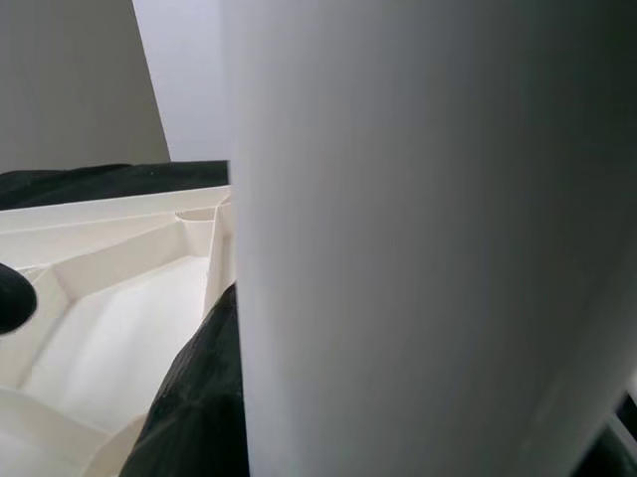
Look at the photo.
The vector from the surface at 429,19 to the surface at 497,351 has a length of 4 centimetres.
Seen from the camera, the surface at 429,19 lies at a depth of 4 centimetres.
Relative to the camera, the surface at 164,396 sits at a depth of 7 centimetres.
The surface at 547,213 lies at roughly 5 centimetres from the camera.
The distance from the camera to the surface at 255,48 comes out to 5 centimetres.
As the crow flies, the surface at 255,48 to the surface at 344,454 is 6 centimetres.
